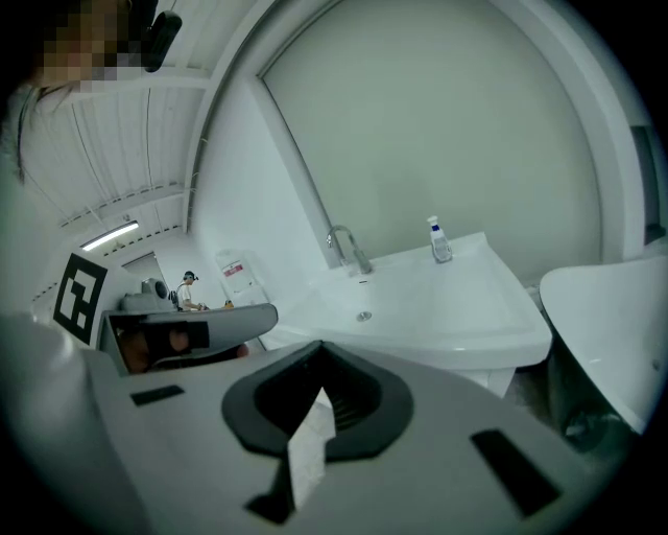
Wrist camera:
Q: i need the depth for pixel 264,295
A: about 1545 mm
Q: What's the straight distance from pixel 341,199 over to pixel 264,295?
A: about 1206 mm
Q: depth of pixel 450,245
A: about 496 mm
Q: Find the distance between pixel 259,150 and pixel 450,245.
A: about 1228 mm
